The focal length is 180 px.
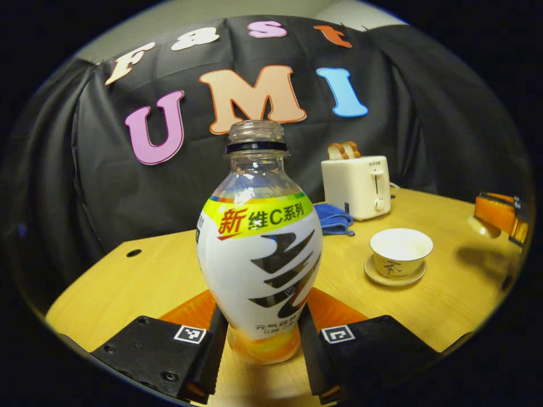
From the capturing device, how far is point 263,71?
55.8 cm

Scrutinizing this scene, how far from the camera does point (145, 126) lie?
1.805 ft

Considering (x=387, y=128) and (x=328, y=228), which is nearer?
(x=328, y=228)

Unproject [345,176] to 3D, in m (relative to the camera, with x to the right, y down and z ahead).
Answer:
(0.199, -0.082, 0.450)

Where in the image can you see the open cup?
(400, 251)

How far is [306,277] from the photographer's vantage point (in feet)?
0.257

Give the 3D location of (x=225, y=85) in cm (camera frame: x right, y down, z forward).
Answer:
(-17.4, -52.9, 55.5)

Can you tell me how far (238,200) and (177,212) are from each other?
26.59 inches

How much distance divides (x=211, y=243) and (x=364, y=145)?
0.777 meters

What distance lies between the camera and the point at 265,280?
69 mm

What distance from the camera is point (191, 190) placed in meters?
0.635

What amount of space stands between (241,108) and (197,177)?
336 millimetres

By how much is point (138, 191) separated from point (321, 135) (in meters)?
0.785

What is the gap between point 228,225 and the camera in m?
0.068

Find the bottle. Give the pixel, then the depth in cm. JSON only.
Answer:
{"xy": [258, 249], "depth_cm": 6.6}

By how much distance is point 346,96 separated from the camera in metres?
0.613

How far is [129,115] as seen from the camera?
521 millimetres

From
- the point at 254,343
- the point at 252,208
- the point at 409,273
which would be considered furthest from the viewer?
the point at 409,273

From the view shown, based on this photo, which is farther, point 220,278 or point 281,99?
point 281,99
